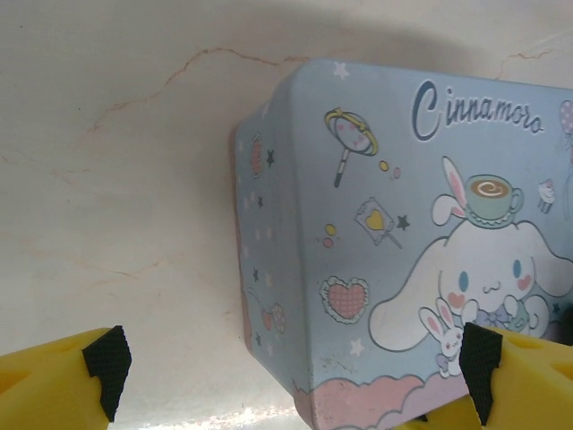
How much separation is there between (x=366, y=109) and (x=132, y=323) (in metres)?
0.132

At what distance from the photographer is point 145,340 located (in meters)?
0.157

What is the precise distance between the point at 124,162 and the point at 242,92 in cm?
6.7

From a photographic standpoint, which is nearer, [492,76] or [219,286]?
[219,286]

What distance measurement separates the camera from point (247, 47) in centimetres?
17.8

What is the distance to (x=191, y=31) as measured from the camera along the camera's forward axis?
0.166 metres

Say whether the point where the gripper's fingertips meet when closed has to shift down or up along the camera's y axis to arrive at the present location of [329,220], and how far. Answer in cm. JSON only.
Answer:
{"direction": "up", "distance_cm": 3.3}

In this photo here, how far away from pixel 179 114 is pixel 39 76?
0.182 ft

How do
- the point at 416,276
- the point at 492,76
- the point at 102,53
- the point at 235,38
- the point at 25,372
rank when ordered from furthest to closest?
the point at 492,76 > the point at 235,38 > the point at 102,53 > the point at 416,276 > the point at 25,372

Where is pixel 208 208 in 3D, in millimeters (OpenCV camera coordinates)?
(-38, -3, 170)

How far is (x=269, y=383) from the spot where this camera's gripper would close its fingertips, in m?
0.105

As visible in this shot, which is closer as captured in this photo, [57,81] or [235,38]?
[57,81]

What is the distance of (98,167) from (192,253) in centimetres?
5.5

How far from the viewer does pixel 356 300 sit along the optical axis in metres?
0.117

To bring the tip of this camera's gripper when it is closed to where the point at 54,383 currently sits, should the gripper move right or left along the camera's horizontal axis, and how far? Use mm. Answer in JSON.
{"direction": "left", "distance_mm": 47}

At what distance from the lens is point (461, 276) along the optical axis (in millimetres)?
138

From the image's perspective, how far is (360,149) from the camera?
0.385 ft

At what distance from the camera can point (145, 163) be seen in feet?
0.517

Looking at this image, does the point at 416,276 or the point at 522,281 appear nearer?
the point at 416,276

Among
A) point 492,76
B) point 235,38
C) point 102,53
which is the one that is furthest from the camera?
point 492,76

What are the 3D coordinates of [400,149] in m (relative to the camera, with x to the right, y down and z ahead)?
(0.040, -0.023, 0.124)

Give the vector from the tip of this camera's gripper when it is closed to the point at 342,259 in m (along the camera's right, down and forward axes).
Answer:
(0.016, -0.020, 0.021)

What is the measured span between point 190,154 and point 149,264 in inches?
2.12

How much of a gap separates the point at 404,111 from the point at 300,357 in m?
0.092

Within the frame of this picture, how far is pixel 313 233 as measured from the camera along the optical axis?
4.33 inches

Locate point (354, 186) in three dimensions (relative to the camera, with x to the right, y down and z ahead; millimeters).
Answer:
(22, -9, 116)

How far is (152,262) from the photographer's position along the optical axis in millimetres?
159
